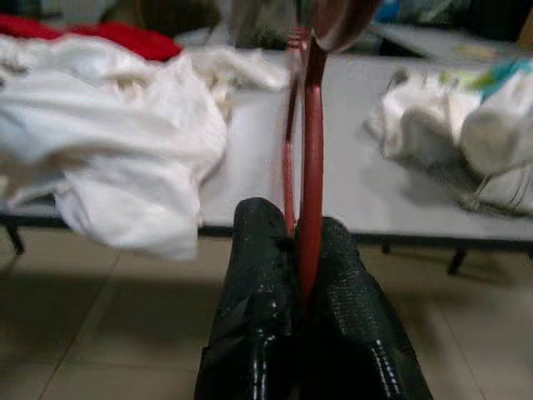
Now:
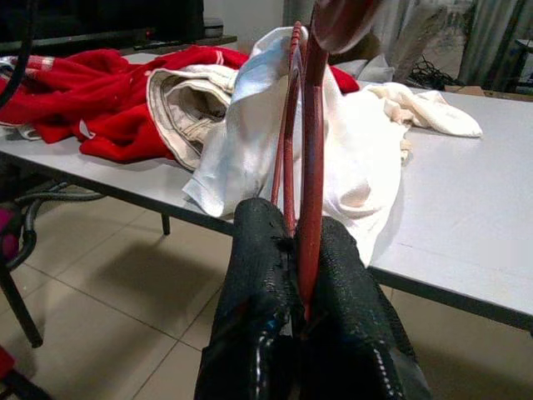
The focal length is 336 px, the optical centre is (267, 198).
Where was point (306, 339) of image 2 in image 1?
on the gripper
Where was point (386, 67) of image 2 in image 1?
[227, 35]
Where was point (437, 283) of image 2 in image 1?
hidden
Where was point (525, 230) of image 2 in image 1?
hidden
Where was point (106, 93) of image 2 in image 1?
out of view
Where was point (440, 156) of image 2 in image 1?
[260, 110]
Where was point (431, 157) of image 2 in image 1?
[253, 112]
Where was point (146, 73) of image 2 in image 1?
out of view
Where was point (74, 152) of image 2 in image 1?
out of view
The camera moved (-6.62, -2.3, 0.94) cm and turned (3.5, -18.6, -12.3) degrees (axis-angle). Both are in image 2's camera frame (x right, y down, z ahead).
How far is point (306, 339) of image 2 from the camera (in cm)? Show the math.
Same point in image 1: it moves with the camera, so can't triangulate
Depth ≈ 6.1 cm
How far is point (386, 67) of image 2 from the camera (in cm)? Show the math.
Same point in image 1: (227, 35)
Lens distortion: small
Without the rotation = (227, 35) rotated by (-3.5, 18.6, 12.3) degrees = (370, 62)
Parallax in x = 370 − 386 = -16 px
Pixels from centre = 370 − 267 = 103 px
Depth = (focal length × move right − pixels from centre × move ahead) ÷ parallax = (336 × (-6.62) − 103 × 0.94) ÷ (-16) = (-2224.32 − 96.82) ÷ (-16) = -2321.14 ÷ (-16) = 145.1 cm
